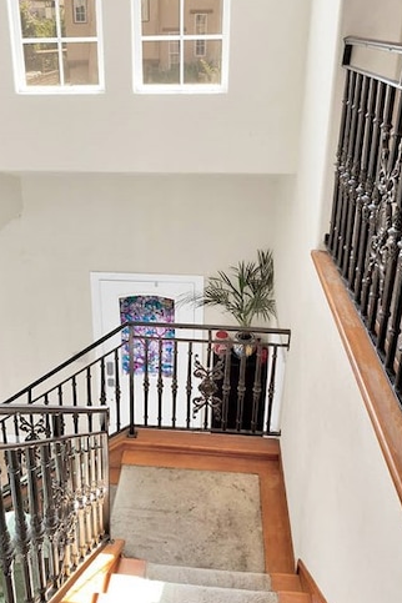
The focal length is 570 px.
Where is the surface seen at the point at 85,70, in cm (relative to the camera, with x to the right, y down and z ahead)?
(-83, -166, 391)

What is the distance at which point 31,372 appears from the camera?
6031 mm

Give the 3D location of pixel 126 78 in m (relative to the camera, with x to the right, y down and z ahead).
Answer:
(-0.52, -1.57, 3.85)

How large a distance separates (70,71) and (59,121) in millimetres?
364

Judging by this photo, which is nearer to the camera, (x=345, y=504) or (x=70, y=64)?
(x=345, y=504)

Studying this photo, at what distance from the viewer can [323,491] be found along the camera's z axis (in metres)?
2.64

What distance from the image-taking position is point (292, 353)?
3900 mm

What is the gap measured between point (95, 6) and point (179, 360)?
355cm

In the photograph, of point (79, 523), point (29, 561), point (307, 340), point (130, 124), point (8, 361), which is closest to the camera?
point (29, 561)

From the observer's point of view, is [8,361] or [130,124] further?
[8,361]

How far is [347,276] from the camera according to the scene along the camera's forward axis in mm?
2633

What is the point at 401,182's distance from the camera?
1.86 metres

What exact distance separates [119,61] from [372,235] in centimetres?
246

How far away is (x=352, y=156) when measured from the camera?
254 centimetres

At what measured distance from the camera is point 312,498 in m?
2.90

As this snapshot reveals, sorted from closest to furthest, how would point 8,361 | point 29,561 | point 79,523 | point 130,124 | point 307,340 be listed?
point 29,561, point 79,523, point 307,340, point 130,124, point 8,361

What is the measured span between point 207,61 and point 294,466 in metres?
2.71

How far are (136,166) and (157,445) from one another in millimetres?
2013

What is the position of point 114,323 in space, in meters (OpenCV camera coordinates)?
(-0.93, 0.22, 6.00)

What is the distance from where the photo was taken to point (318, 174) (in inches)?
122

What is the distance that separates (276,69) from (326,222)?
1.35m

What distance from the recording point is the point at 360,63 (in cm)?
270

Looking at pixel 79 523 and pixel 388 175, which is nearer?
pixel 388 175
